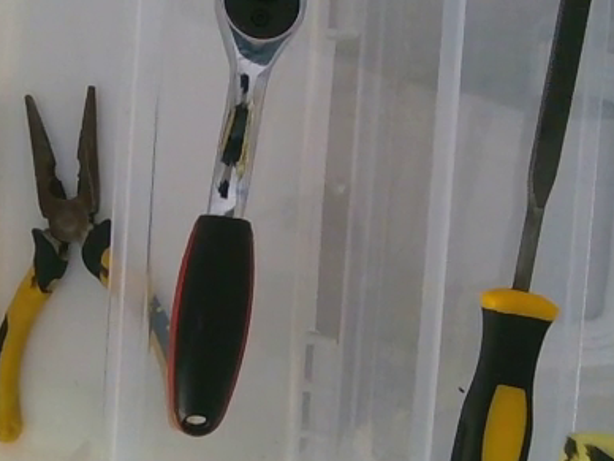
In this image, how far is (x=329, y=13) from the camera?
27.0 cm

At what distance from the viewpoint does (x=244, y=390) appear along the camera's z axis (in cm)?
27.6

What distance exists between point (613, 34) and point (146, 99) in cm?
19.7

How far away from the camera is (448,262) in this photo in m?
0.273

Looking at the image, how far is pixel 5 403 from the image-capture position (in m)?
0.268

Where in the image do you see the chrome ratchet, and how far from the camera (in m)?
[219, 311], 0.184 m

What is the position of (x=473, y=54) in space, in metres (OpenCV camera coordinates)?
(0.069, -0.074, 0.270)

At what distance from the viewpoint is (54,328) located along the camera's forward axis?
0.274 meters

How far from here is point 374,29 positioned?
27.0 centimetres

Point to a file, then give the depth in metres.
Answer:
(499, 392), 0.153 metres

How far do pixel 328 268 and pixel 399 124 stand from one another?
0.225 ft

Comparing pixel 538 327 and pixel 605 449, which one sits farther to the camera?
pixel 538 327

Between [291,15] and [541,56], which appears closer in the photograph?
[291,15]

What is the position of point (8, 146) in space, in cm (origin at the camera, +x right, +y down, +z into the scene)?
(-13.7, -3.9, 27.2)

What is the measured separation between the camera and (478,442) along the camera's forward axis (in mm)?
152

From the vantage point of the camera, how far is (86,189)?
10.51 inches

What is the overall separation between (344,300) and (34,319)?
141 millimetres

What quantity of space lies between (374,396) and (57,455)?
14.9cm

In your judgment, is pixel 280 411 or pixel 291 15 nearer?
pixel 291 15
